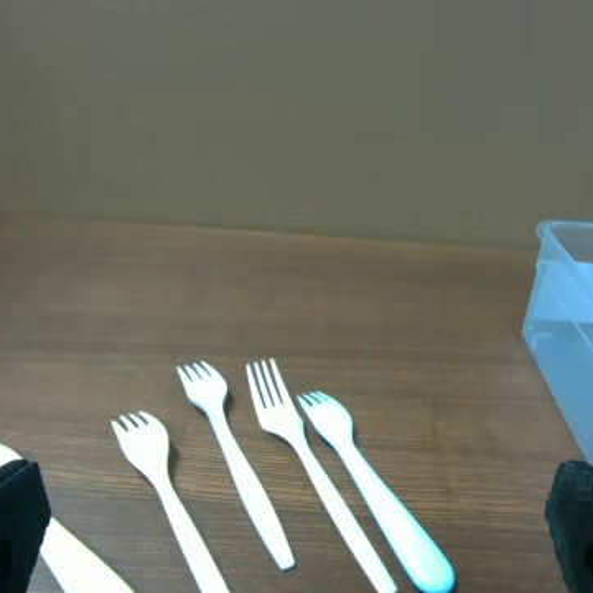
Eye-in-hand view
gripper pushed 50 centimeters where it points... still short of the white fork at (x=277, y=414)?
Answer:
No
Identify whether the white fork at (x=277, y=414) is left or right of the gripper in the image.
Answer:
Left
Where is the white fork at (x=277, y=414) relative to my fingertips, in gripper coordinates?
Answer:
1.6 centimeters left / 15.2 centimeters down / 21.3 centimeters forward
